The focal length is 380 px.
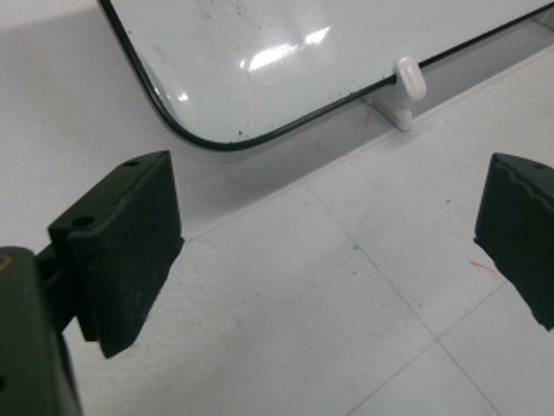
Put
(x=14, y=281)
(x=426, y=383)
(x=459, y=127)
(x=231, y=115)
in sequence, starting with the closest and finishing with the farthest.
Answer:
(x=14, y=281), (x=426, y=383), (x=231, y=115), (x=459, y=127)

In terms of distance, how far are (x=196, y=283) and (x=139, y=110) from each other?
0.367 feet

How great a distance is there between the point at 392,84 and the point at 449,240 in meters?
0.082

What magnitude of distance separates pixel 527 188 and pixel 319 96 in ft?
0.359

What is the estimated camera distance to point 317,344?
14.2 centimetres

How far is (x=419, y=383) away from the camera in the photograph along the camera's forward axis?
134mm

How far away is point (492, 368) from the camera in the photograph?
0.446ft

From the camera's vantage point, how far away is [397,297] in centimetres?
15.2

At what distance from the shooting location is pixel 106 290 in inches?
2.83

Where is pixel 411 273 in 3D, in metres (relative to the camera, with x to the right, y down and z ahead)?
(0.058, 0.028, 0.158)

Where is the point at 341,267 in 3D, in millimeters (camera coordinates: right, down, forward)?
(28, 26, 160)

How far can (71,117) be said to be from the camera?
0.691 ft

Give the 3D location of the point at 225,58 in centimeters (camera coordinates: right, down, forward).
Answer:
(-2.0, -6.1, 15.4)

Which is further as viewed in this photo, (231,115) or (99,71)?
(99,71)

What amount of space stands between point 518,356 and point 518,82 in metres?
0.177

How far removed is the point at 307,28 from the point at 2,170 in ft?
0.526

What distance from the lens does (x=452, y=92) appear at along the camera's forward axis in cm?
22.2

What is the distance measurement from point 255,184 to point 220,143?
0.117ft

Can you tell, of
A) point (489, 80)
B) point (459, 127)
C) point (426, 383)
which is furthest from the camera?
point (489, 80)

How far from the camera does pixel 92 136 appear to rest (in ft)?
0.667

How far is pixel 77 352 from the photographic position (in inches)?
5.54

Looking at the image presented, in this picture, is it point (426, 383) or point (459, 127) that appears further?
point (459, 127)
